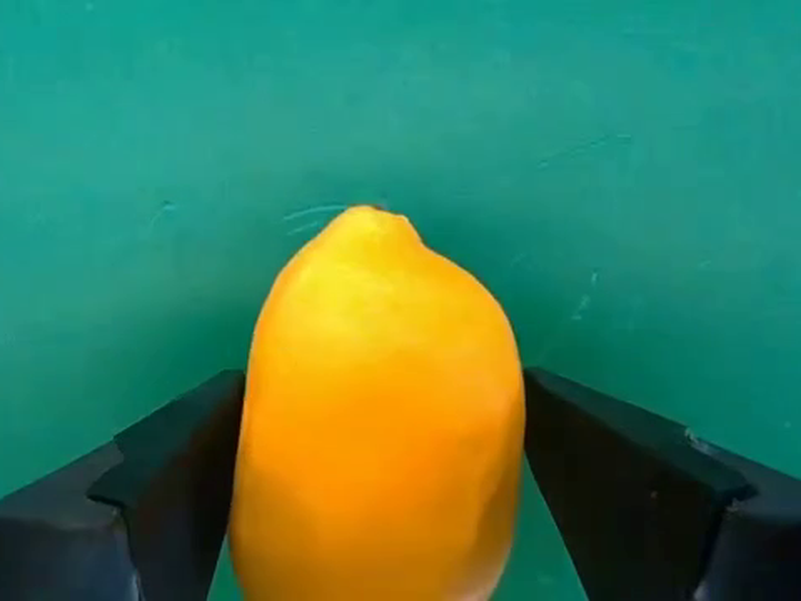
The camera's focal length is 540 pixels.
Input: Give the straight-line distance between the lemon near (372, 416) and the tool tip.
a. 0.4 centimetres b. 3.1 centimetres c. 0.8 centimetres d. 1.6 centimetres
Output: b.
